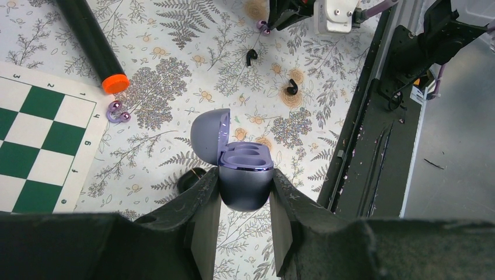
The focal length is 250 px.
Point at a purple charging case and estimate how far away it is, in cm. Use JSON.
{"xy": [243, 160], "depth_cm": 12.4}
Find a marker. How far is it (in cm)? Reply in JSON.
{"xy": [81, 20], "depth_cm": 31.9}
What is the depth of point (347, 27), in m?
0.30
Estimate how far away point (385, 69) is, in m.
0.50
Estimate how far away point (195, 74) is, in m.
0.38
